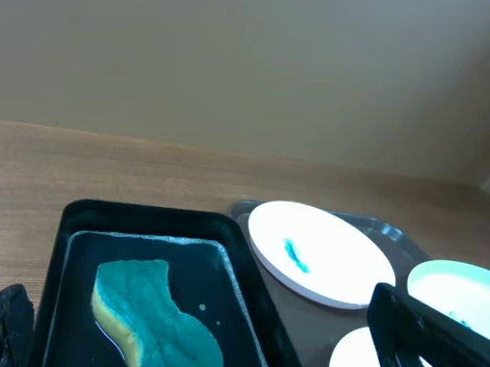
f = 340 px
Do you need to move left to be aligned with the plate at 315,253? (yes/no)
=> no
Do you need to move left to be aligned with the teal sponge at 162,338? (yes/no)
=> yes
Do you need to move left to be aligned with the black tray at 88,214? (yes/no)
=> yes
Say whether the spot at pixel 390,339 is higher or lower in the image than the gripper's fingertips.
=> The spot at pixel 390,339 is lower in the image.
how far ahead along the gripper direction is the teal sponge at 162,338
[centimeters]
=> About 9.7 cm.
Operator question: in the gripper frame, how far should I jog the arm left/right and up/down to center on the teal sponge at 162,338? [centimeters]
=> The gripper should go 2.7 cm left and 13.5 cm down.
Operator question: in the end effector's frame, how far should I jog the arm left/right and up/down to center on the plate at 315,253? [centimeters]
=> To center the plate at 315,253 on the tool axis, the gripper moves 14.5 cm right and 19.7 cm down.
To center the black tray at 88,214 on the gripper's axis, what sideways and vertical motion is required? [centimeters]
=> The alignment correction needed for the black tray at 88,214 in the end effector's frame is 11.7 cm left and 11.2 cm down.
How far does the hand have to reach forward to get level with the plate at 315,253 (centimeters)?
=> The plate at 315,253: 27.6 cm.
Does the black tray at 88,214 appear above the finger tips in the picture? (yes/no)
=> Yes.
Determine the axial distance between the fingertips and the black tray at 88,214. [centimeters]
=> 23.0 cm in the pointing direction.
